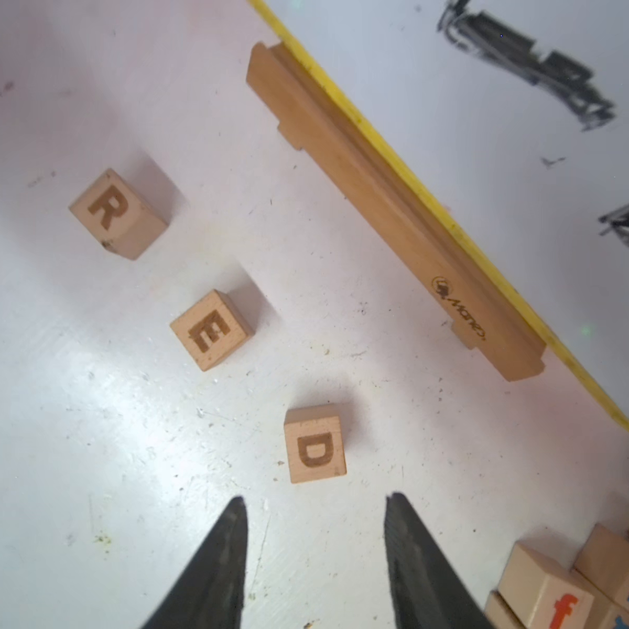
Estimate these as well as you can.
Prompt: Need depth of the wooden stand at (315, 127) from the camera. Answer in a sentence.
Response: The wooden stand at (315, 127) sits 167mm from the camera.

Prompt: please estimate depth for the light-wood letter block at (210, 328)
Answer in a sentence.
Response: From the lens, the light-wood letter block at (210, 328) is about 187mm away.

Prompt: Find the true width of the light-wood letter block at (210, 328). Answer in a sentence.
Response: The real-world width of the light-wood letter block at (210, 328) is close to 32mm.

